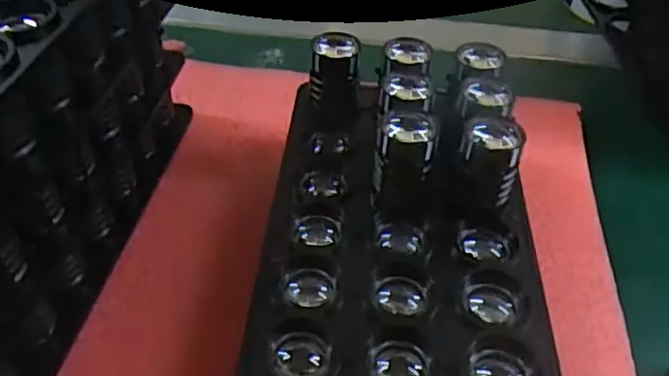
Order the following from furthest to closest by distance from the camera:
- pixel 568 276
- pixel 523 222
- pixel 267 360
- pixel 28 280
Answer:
pixel 568 276, pixel 523 222, pixel 28 280, pixel 267 360

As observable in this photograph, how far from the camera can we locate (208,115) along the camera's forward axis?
0.337m

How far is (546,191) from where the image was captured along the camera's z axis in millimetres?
301

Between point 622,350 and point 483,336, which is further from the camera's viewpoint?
point 622,350

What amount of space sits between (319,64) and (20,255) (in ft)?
0.465

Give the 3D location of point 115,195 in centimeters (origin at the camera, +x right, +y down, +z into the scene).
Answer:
(-9.7, 0.3, 27.2)

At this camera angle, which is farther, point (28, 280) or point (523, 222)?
point (523, 222)

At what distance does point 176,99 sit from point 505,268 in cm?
21.2

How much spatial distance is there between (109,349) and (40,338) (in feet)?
0.080

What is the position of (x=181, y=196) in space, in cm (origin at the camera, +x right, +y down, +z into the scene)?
(-7.3, 0.4, 29.3)

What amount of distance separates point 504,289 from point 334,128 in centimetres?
10.5

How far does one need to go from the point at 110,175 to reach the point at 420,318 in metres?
0.148

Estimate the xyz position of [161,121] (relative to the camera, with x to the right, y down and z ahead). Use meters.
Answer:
(-0.089, -0.034, 0.312)

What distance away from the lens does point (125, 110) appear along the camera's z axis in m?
0.271

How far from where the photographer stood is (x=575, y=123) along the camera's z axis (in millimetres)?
341

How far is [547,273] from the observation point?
10.41 inches

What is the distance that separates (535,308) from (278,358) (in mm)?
89

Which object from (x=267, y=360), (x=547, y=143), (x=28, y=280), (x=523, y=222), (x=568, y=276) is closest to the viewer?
(x=267, y=360)

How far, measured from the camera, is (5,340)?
0.658ft

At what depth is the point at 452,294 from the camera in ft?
0.702

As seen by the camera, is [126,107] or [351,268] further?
[126,107]

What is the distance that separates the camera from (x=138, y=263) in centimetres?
26.3

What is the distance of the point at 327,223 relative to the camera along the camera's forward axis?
235 millimetres
